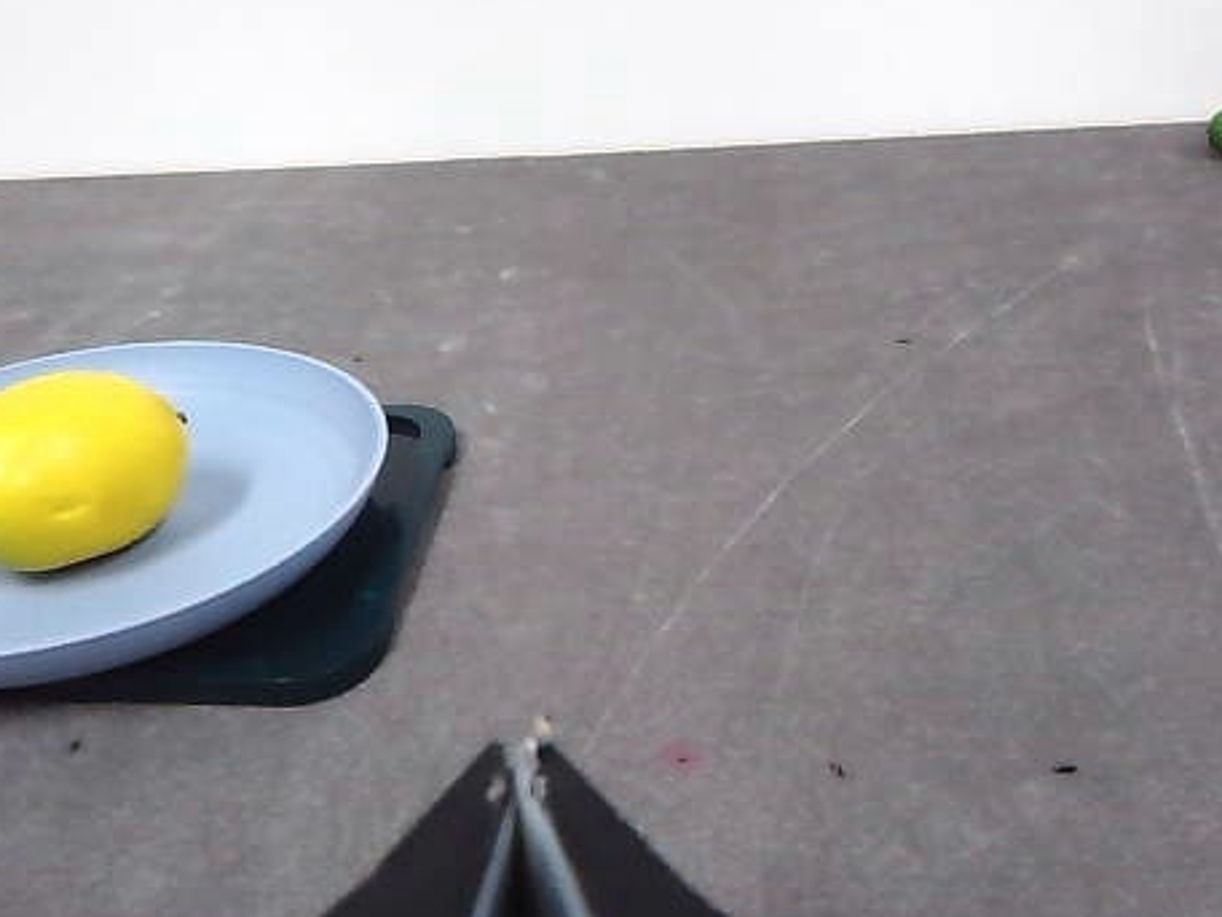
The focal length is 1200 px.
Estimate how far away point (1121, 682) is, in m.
0.31
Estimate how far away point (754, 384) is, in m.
0.47
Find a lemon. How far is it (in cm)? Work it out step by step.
Location: (54, 470)
Endpoints: (50, 374), (50, 569)
Span in the image = 569 - 374 = 195 px
Physical span ≈ 5.8 cm
Distance from the camera = focal length * physical span / span in the image = 1200 * 5.8 / 195 = 35.7 cm
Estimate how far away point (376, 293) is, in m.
0.57
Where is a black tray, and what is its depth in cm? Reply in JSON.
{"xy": [317, 639], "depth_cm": 34.2}
